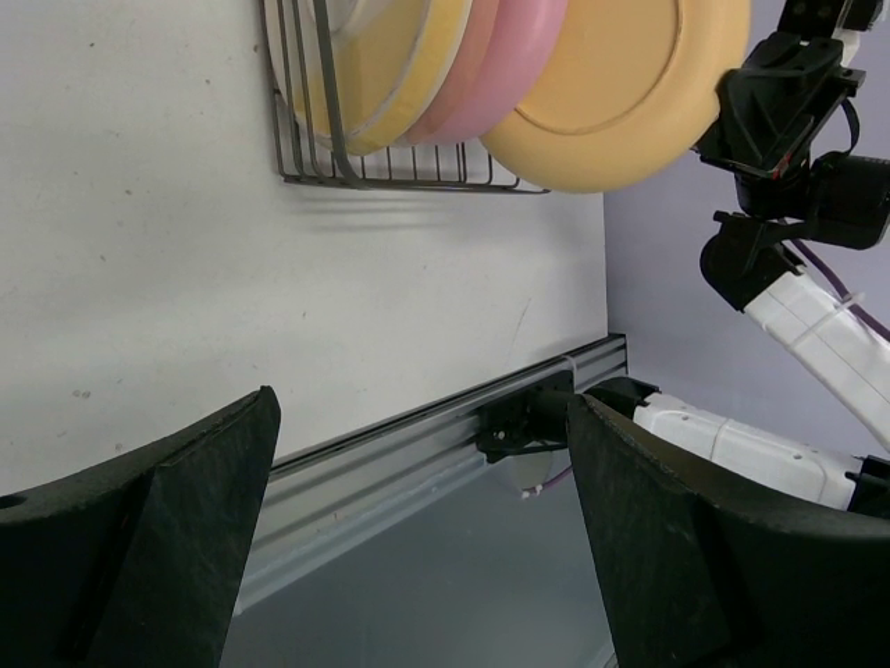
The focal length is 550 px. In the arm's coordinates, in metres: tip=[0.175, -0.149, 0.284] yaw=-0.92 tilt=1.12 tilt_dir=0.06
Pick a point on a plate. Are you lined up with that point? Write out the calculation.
Plate: at (622, 98)
Going straight down, the gripper lands at: (95, 353)
Gap right in the image ≈ 0.238 m
Gap up in the image ≈ 0.169 m
Image right, in the arm's axes = (cos(yaw), sin(yaw)) = (cos(-0.92), sin(-0.92)) = (0.606, -0.796)
Image up, in the arm's axes = (-sin(yaw), cos(yaw)) = (0.796, 0.606)
Move = gap right × image right + gap up × image up = 0.238 × (0.606, -0.796) + 0.169 × (0.796, 0.606) = (0.279, -0.087) m
Goal = tip + move = (0.175, -0.149) + (0.279, -0.087) = (0.454, -0.236) m
Length of the move = √(0.279² + (-0.087)²) = 0.292 m
Lined up (within 0.02 m)? 0.292 ≥ 0.02, so no
